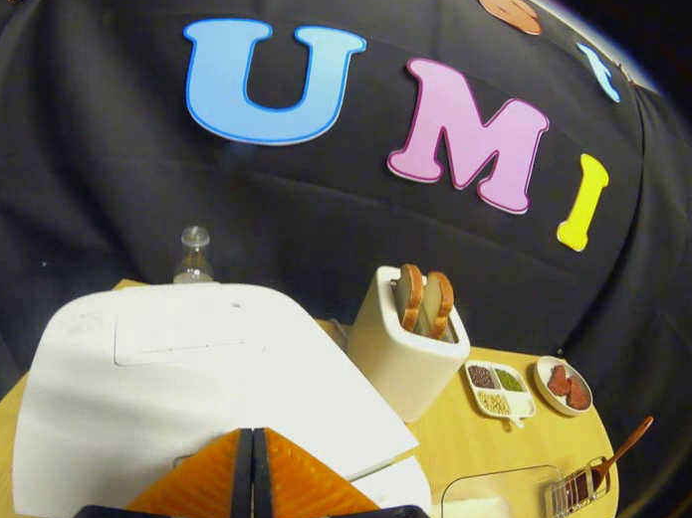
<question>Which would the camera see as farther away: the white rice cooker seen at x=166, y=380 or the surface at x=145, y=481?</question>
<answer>The white rice cooker seen at x=166, y=380.</answer>
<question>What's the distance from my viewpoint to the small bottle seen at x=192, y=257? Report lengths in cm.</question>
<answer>Close to 38.9 cm.</answer>
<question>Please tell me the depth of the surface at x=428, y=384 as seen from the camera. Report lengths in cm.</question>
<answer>I'd estimate 36.3 cm.</answer>
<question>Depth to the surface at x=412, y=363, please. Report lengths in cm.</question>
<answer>Roughly 34.7 cm from the viewpoint.</answer>
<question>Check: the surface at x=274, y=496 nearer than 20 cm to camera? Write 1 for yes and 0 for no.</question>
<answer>1</answer>
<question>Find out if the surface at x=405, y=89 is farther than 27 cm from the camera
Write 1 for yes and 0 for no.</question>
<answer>1</answer>
